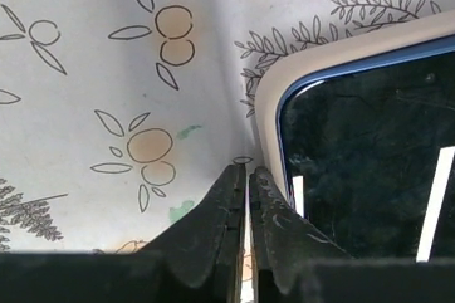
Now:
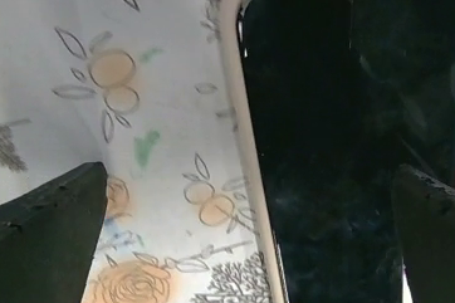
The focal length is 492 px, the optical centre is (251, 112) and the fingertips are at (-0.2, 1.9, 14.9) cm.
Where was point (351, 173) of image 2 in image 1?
[386, 245]
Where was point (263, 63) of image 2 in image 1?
[306, 155]
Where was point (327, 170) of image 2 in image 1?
[362, 244]
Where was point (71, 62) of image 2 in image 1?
[109, 140]
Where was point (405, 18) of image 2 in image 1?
out of view
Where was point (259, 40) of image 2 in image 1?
[303, 133]
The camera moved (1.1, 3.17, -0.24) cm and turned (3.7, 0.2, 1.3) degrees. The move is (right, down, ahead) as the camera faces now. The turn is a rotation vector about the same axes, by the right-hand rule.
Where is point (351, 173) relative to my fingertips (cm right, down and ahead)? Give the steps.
Same point in image 1: (386, 245)
Lens distortion: small
Without the rotation = (386, 245) rotated by (-3.7, -0.2, -1.3) degrees = (390, 276)
Parallax in y = 276 - 173 = 103 px
Pixels from centre = 276 - 112 = 164 px
Depth = (focal length × move down - pixels from centre × move ahead) / parallax = (492 × 3.17 - 164 × (-0.24)) / 103 = (1559.64 - (-39.36)) / 103 = 1599 / 103 = 15.5 cm
Right of the camera = (x - centre x) × depth / focal length = (351 - 251) × 15.5 / 492 = 3.2 cm
Down from the camera = (y - centre y) × depth / focal length = (173 - 112) × 15.5 / 492 = 1.9 cm
Offset = (right, down, depth) - fingertips = (3.2, 1.9, 15.5) - (-0.2, 1.9, 14.9) = (3.4, 0.0, 0.6) cm
Between the fingers? maybe
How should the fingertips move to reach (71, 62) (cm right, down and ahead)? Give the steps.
Same point in image 1: (109, 140)
Lens distortion: small
Without the rotation = (109, 140) rotated by (-3.7, -0.2, -1.3) degrees = (107, 175)
Parallax in y = 175 - 62 = 113 px
Pixels from centre = 175 - 112 = 63 px
Depth = (focal length × move down - pixels from centre × move ahead) / parallax = (492 × 3.17 - 63 × (-0.24)) / 113 = (1559.64 - (-15.12)) / 113 = 1574.76 / 113 = 13.9 cm
Right of the camera = (x - centre x) × depth / focal length = (71 - 251) × 13.9 / 492 = -5.1 cm
Down from the camera = (y - centre y) × depth / focal length = (62 - 112) × 13.9 / 492 = -1.4 cm
Offset = (right, down, depth) - fingertips = (-5.1, -1.4, 13.9) - (-0.2, 1.9, 14.9) = (-4.9, -3.3, -1.0) cm
Between the fingers? no
